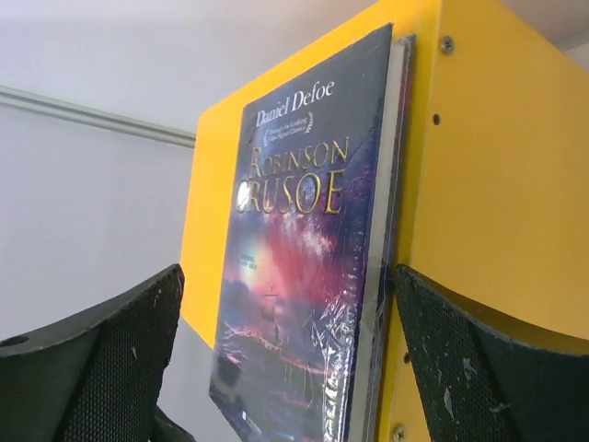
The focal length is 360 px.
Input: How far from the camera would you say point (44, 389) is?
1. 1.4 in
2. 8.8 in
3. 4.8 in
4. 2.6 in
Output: 4.
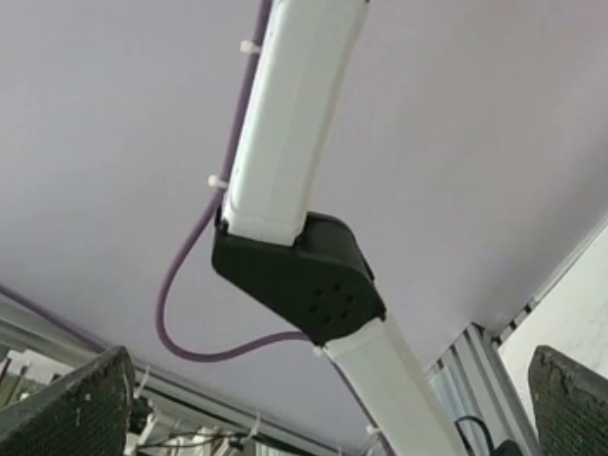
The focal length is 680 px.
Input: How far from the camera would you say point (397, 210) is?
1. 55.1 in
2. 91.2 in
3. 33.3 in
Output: 3.
